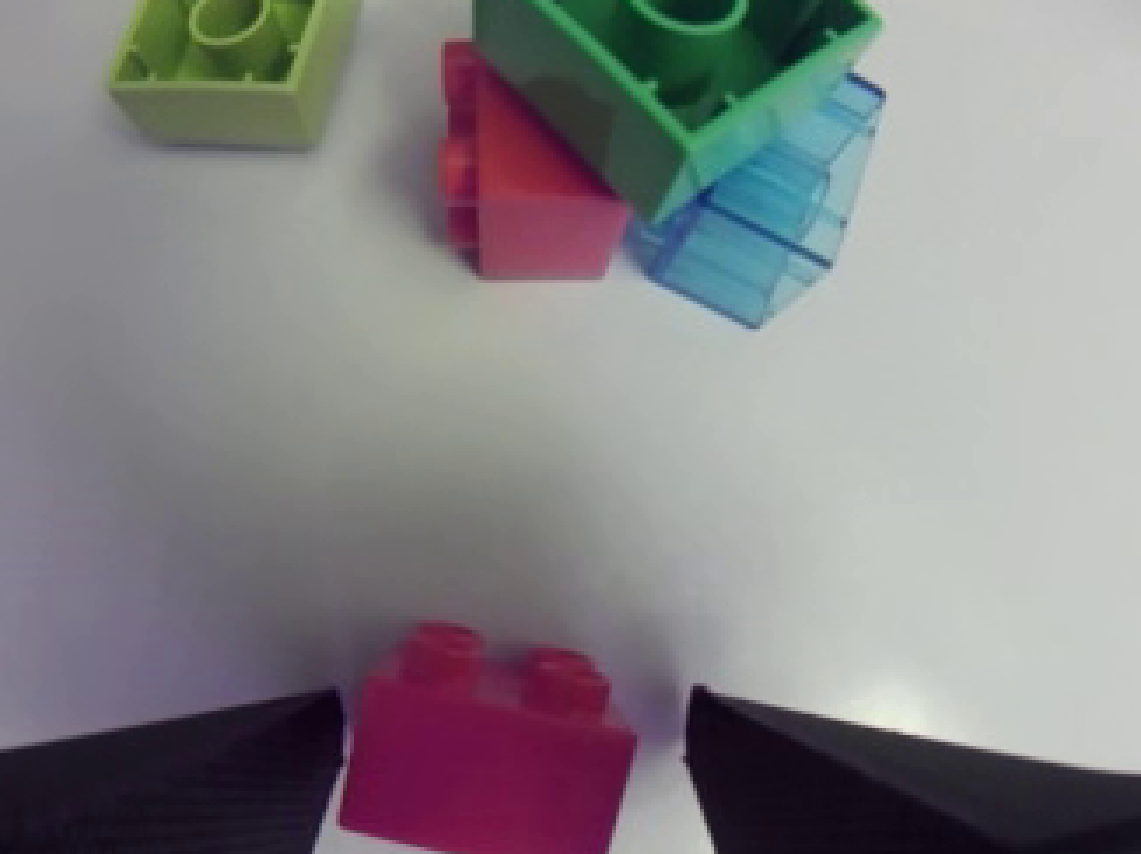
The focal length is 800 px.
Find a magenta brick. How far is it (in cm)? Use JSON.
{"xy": [481, 771], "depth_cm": 8.6}
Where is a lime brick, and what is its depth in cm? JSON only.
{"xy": [239, 26], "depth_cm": 10.7}
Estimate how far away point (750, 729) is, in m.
0.090
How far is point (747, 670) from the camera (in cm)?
11.8
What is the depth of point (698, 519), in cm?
11.9
